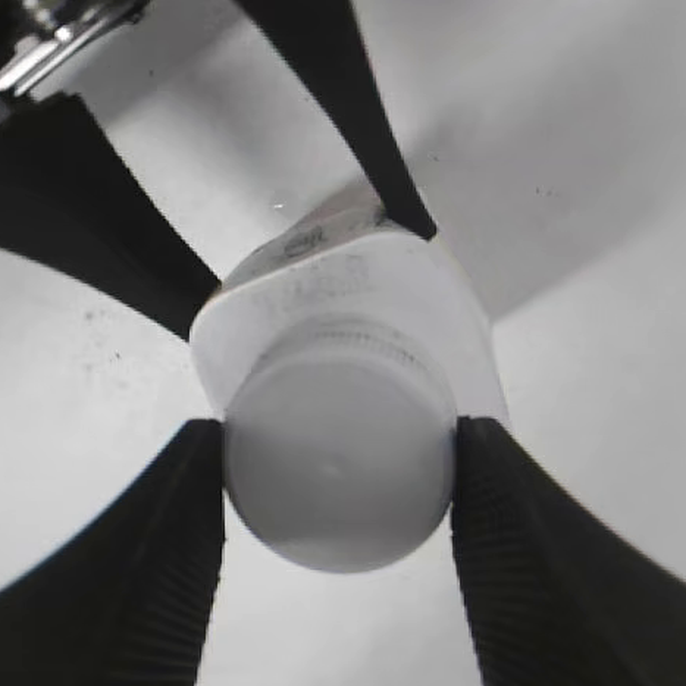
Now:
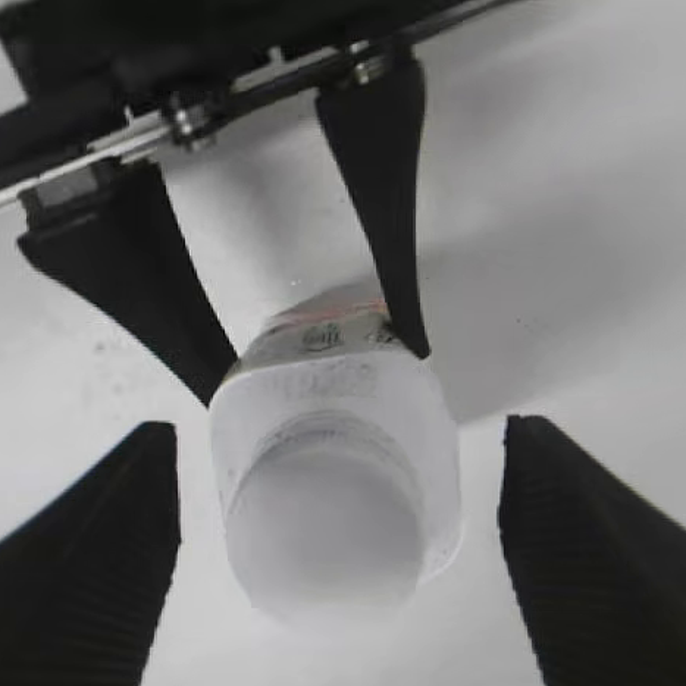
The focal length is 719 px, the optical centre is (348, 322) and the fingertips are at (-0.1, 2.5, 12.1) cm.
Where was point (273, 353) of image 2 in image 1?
[251, 269]
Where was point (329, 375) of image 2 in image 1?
[313, 276]
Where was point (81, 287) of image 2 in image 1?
[5, 242]
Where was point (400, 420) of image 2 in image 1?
[407, 311]
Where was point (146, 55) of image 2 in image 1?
out of view
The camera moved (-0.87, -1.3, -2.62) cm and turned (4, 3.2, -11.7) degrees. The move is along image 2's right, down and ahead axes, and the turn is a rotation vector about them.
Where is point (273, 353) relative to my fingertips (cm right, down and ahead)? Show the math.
Same point in image 1: (251, 269)
Lens distortion: small
Without the rotation = (251, 269) rotated by (-4, -3.2, 11.7) degrees = (218, 296)
Shift in y = 296 - 353 = -57 px
Pixels from centre = 296 - 322 = -26 px
Depth = (focal length * move down - pixels from centre * move ahead) / shift = (719 * (-1.3) - (-26) * (-2.62)) / (-57) = (-934.7 - 68.12) / (-57) = -1002.82 / (-57) = 17.6 cm
Right of the camera = (x - centre x) * depth / focal length = (273 - 348) * 17.6 / 719 = -1.8 cm
Down from the camera = (y - centre y) * depth / focal length = (353 - 322) * 17.6 / 719 = 0.8 cm
Offset = (right, down, depth) - fingertips = (-1.8, 0.8, 17.6) - (-0.1, 2.5, 12.1) = (-1.7, -1.7, 5.5) cm
If I closed now, would that point be between the fingertips? no
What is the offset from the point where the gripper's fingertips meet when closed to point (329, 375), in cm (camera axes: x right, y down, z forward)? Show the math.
Same point in image 1: (313, 276)
Lens distortion: small
Without the rotation = (313, 276) rotated by (-4, -3.2, 11.7) degrees = (278, 316)
Shift in y = 316 - 375 = -59 px
Pixels from centre = 316 - 322 = -6 px
Depth = (focal length * move down - pixels from centre * move ahead) / shift = (719 * (-1.3) - (-6) * (-2.62)) / (-59) = (-934.7 - 15.72) / (-59) = -950.42 / (-59) = 16.1 cm
Right of the camera = (x - centre x) * depth / focal length = (329 - 348) * 16.1 / 719 = -0.4 cm
Down from the camera = (y - centre y) * depth / focal length = (375 - 322) * 16.1 / 719 = 1.2 cm
Offset = (right, down, depth) - fingertips = (-0.4, 1.2, 16.1) - (-0.1, 2.5, 12.1) = (-0.3, -1.3, 4.0) cm
If I closed now, would that point be between the fingertips? no
